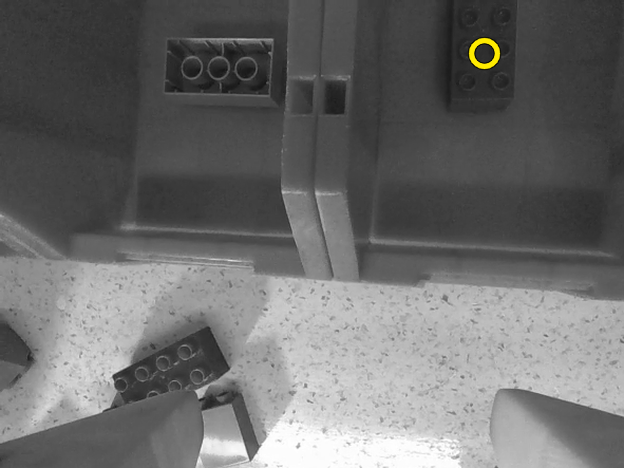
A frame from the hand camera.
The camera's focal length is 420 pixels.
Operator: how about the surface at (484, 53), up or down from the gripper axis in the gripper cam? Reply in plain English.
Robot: Aiming the end effector at the surface at (484, 53) requires, in the camera image, a move up.
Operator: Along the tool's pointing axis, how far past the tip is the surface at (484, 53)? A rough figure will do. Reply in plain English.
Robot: Along the tool axis, the surface at (484, 53) sits beyond the tool tip by 0.16 m.
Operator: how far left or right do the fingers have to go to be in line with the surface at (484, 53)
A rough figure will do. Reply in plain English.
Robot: The TCP must translate sideways to align with the surface at (484, 53), by 0.07 m to the right.
